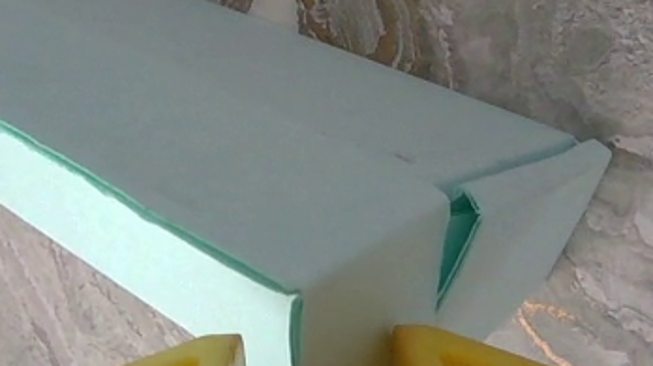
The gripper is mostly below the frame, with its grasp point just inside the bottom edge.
fingers -> the paper box seen at (141, 124): lateral, vertical, depth? Reply in plain English.
Answer:
2.6 cm left, 1.9 cm up and 2.9 cm forward in the hand's frame.
